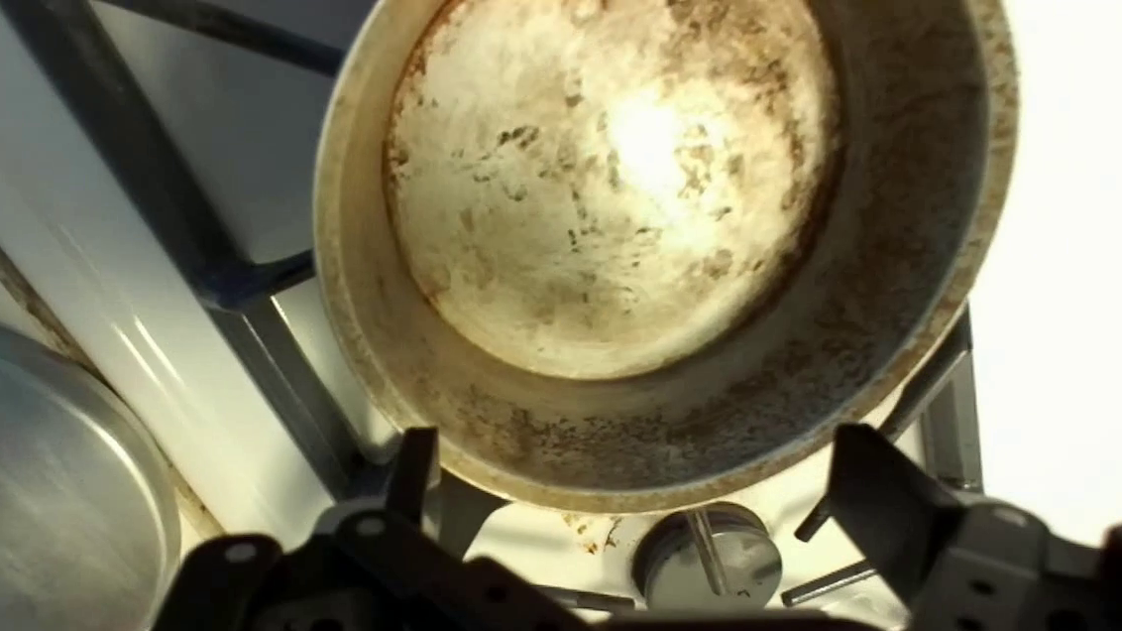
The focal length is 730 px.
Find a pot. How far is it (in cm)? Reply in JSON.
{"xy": [608, 297], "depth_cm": 23.6}
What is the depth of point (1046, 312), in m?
0.300
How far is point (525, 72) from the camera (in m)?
0.204
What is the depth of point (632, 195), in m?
0.222
